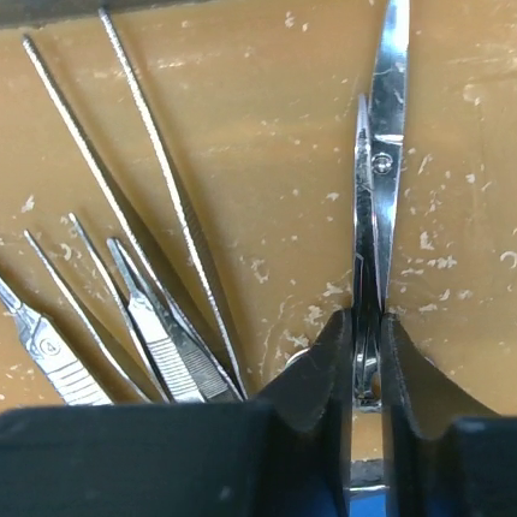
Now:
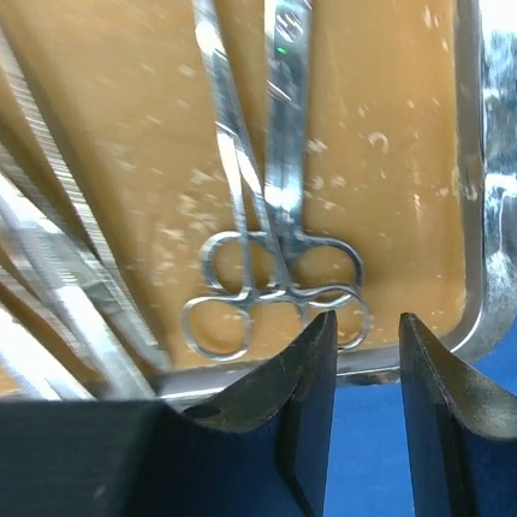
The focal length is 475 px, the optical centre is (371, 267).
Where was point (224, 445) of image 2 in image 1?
on the gripper
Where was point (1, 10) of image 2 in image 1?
[169, 144]
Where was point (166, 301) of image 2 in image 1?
hidden
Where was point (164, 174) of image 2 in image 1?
[296, 287]
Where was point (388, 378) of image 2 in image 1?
hidden
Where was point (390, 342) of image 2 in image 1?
hidden
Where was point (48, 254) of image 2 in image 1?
[176, 360]
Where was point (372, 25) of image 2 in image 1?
[516, 156]
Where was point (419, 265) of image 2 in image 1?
out of view
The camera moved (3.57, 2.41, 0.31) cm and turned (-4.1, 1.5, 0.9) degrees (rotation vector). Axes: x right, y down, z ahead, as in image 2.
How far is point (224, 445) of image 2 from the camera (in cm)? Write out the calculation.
Same point in image 1: it moves with the camera, so can't triangulate
Depth by eye ≈ 4.4 cm
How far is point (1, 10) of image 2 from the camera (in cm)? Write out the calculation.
Same point in image 1: (169, 144)
Lens distortion: small
Corrected for the turn = (169, 144) rotated by (4.1, -1.5, -0.9) degrees = (147, 109)
Parallax in x = 147 - 1 = 146 px
Pixels from centre = 147 - 371 = -224 px
Depth = (focal length * move right - pixels from centre * move ahead) / parallax = (475 * 3.57 - (-224) * 0.31) / 146 = (1695.75 - (-69.44)) / 146 = 1765.19 / 146 = 12.1 cm
